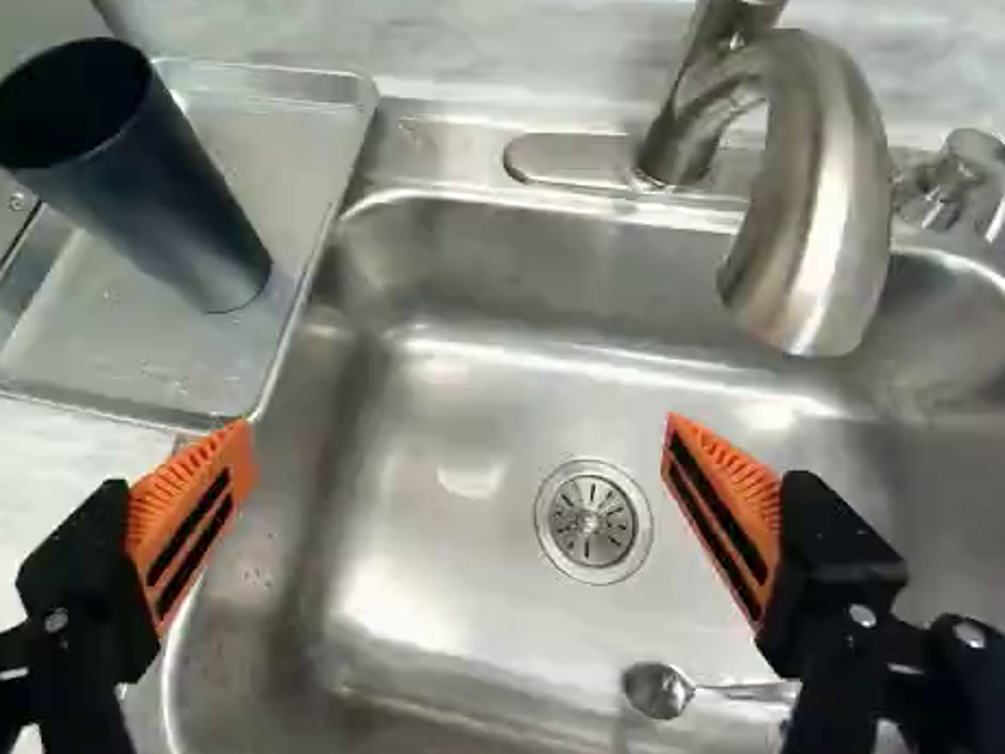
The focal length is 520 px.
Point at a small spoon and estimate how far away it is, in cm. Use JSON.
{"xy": [657, 691], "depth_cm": 44.7}
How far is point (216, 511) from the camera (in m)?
0.157
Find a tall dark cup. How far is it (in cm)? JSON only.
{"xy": [173, 192], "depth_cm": 27.7}
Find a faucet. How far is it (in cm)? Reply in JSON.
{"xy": [816, 192], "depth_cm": 17.0}
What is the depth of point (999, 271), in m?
0.373
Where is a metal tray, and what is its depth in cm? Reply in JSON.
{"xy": [97, 338], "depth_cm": 37.9}
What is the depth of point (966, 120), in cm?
41.4
